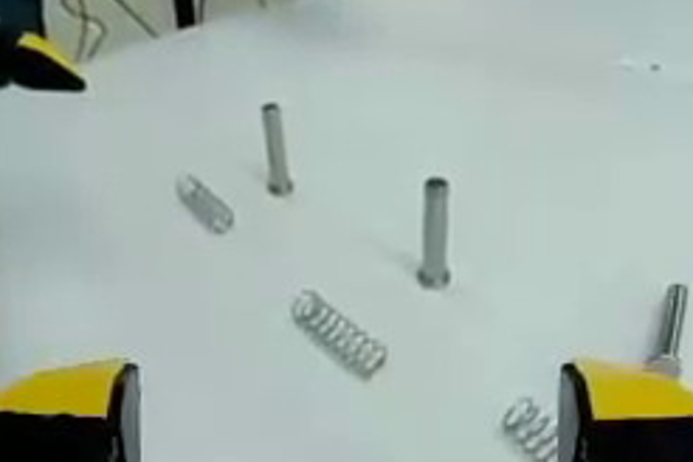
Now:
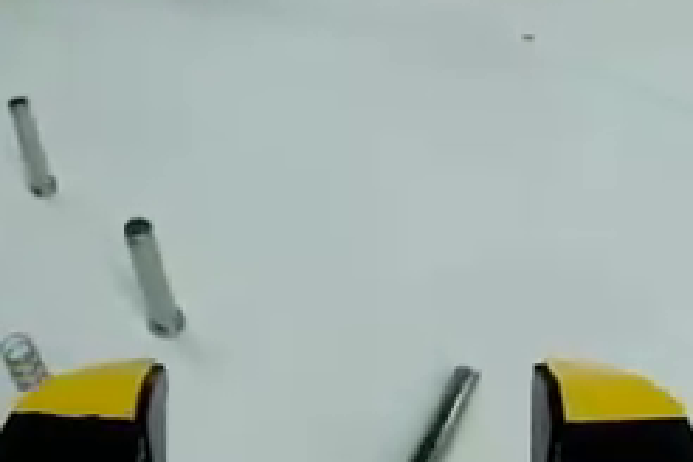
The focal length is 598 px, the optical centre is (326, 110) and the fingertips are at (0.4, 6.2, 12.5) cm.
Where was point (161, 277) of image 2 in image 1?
[443, 233]
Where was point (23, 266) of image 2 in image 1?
[281, 248]
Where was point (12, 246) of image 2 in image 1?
[263, 233]
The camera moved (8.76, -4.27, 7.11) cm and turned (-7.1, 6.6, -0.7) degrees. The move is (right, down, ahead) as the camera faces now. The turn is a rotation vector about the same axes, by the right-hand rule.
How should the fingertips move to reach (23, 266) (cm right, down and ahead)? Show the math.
Same point in image 1: (281, 248)
Lens distortion: too large to triangulate
Estimated depth ≈ 26.6 cm
Right of the camera ≈ -15.2 cm
Down from the camera ≈ 7.9 cm
Offset = (right, down, depth) - fingertips = (-15.2, 7.9, 26.6) - (0.4, 6.2, 12.5) = (-15.6, 1.7, 14.1) cm
Between the fingers? no
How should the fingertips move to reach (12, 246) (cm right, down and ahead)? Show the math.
Same point in image 1: (263, 233)
Lens distortion: too large to triangulate
Estimated depth ≈ 27.7 cm
Right of the camera ≈ -16.5 cm
Down from the camera ≈ 7.2 cm
Offset = (right, down, depth) - fingertips = (-16.5, 7.2, 27.7) - (0.4, 6.2, 12.5) = (-16.9, 1.0, 15.2) cm
Between the fingers? no
